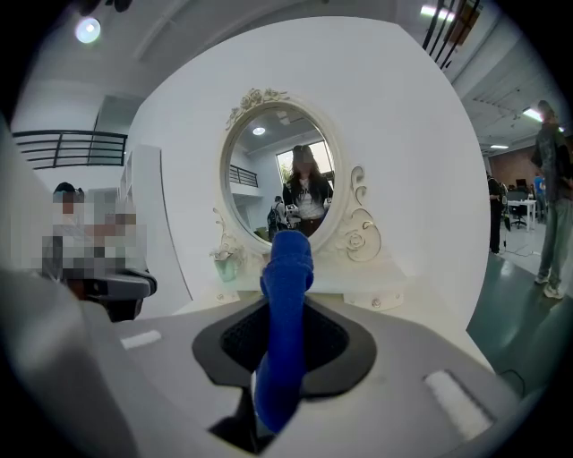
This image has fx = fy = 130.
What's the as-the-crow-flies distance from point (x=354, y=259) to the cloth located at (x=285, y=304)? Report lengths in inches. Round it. approx. 16 inches
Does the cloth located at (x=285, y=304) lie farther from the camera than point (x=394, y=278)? nope
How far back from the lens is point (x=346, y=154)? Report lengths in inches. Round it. approx. 15 inches
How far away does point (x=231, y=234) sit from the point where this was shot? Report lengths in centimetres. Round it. approx. 57 centimetres
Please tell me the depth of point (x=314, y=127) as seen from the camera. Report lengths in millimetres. approx. 415 millimetres
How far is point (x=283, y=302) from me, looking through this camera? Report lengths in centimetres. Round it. approx. 8 centimetres
